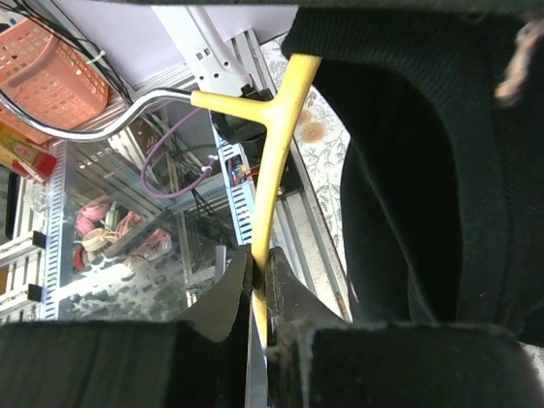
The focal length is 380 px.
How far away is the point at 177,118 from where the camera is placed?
764 millimetres

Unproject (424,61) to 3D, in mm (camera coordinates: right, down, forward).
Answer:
(35, -32, 87)

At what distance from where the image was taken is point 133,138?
2.555ft

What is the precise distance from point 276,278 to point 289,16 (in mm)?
749

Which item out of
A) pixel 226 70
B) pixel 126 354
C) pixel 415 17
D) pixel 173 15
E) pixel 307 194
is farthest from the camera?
pixel 307 194

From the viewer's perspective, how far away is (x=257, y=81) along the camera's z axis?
0.707 m

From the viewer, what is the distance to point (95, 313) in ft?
1.975

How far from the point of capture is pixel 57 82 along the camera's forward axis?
71.6cm

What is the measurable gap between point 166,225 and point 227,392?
602 millimetres

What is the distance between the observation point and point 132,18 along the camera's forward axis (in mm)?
700

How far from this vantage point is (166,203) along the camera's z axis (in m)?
0.660

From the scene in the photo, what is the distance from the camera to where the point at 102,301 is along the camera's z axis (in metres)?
0.609

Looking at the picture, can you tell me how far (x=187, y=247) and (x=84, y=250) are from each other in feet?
0.714

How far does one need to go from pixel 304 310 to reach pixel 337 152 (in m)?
0.517

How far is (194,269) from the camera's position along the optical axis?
1.904 feet

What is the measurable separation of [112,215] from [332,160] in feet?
1.358

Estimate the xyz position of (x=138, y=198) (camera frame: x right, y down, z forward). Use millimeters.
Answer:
(-245, -10, 690)

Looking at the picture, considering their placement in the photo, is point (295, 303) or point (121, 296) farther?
point (121, 296)

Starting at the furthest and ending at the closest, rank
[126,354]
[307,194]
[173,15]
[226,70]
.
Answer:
[307,194]
[226,70]
[173,15]
[126,354]

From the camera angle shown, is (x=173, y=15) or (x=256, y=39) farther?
(x=256, y=39)

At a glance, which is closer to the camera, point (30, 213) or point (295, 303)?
point (295, 303)

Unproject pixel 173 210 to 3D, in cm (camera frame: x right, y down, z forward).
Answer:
(-16.9, 1.1, 64.7)

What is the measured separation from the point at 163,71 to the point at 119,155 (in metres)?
0.209
